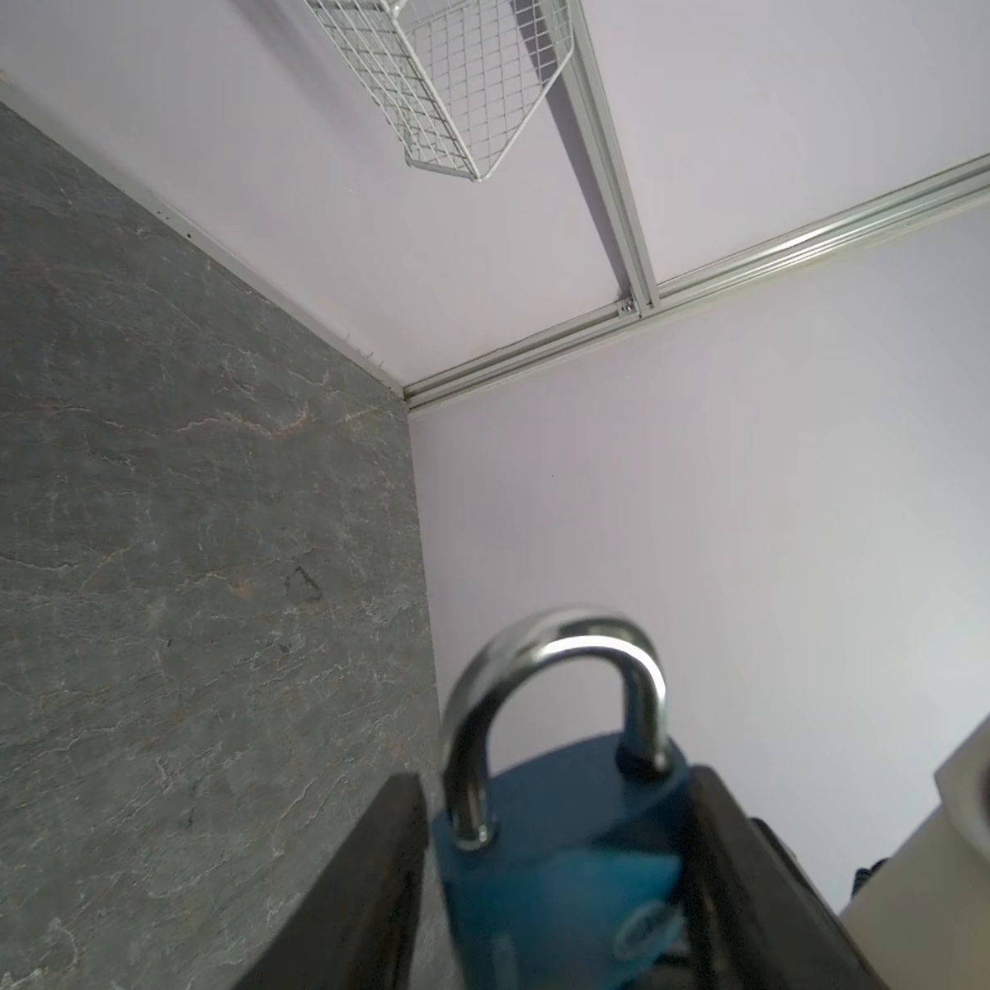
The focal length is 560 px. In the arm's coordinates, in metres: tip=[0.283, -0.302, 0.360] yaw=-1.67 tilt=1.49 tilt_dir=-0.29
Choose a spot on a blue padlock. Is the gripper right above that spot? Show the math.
Blue padlock: pixel (557, 840)
Spot straight below the gripper: left of the picture
Gap right in the picture ≈ -0.014 m (as if seen from straight overhead; perspective puts the point's pixel right of the landing spot)
Gap up in the picture ≈ -0.011 m
Picture right, in the arm's axes = (cos(yaw), sin(yaw)) = (cos(-1.67), sin(-1.67)) = (-0.099, -0.995)
Picture up, in the arm's axes = (-sin(yaw), cos(yaw)) = (0.995, -0.099)
Move = gap right × picture right + gap up × picture up = -0.014 × (-0.099, -0.995) + (-0.011) × (0.995, -0.099) = (-0.010, 0.015) m
Goal = tip + move = (0.283, -0.302) + (-0.010, 0.015) = (0.273, -0.287) m
Length of the move = √((-0.010)² + 0.015²) = 0.018 m
Lined up (within 0.02 m)? 0.018 < 0.02, so yes
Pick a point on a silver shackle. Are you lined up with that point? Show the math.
Silver shackle: pixel (568, 634)
Spot straight below the gripper: left of the picture
Gap right in the picture ≈ -0.033 m (as if seen from straight overhead; perspective puts the point's pixel right of the landing spot)
Gap up in the picture ≈ 0.005 m
Picture right, in the arm's axes = (cos(yaw), sin(yaw)) = (cos(-1.67), sin(-1.67)) = (-0.099, -0.995)
Picture up, in the arm's axes = (-sin(yaw), cos(yaw)) = (0.995, -0.099)
Move = gap right × picture right + gap up × picture up = -0.033 × (-0.099, -0.995) + 0.005 × (0.995, -0.099) = (0.008, 0.032) m
Goal = tip + move = (0.283, -0.302) + (0.008, 0.032) = (0.291, -0.270) m
Length of the move = √(0.008² + 0.032²) = 0.033 m
Lined up (within 0.02 m)? 0.033 ≥ 0.02, so no
